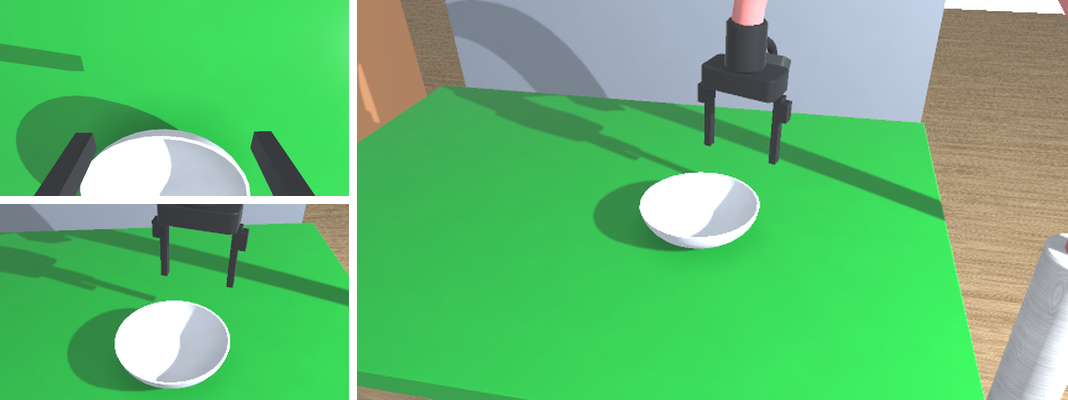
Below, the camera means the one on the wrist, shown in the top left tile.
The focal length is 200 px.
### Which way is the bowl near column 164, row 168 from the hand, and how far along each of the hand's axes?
Should be 1.1 cm left, 10.3 cm down and 7.1 cm forward.

